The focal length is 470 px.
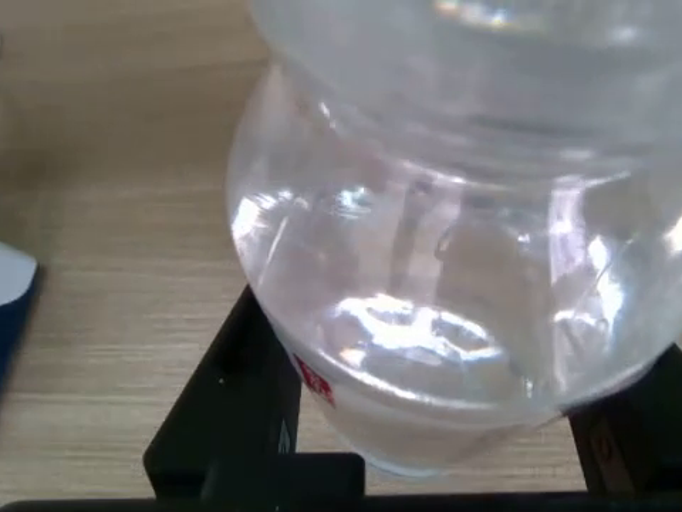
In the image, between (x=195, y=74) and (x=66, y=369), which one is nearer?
(x=66, y=369)

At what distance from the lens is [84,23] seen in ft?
1.286

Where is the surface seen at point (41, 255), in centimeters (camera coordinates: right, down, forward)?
(-18.2, 0.0, 30.0)

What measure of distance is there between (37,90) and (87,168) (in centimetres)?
9.7

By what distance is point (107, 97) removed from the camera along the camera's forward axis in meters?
0.351

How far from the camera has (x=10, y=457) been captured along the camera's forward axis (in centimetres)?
24.9

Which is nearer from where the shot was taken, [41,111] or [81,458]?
[81,458]

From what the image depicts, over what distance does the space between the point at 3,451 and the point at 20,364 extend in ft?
0.144

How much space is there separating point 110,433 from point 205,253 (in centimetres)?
10.5

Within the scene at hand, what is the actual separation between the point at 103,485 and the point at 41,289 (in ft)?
0.401

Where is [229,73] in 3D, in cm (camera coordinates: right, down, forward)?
(-7.9, -13.2, 34.2)

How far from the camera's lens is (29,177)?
1.083ft

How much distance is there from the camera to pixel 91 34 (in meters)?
0.385

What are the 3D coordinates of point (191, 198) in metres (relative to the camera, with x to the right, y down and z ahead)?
(-0.093, -0.036, 0.301)

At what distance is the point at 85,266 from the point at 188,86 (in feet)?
0.476

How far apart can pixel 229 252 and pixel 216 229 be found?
0.018 m

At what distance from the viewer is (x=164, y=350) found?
261mm

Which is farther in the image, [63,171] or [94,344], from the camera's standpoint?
[63,171]

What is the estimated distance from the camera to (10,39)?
0.401 m

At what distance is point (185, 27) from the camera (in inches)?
14.56

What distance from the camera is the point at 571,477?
0.202 metres
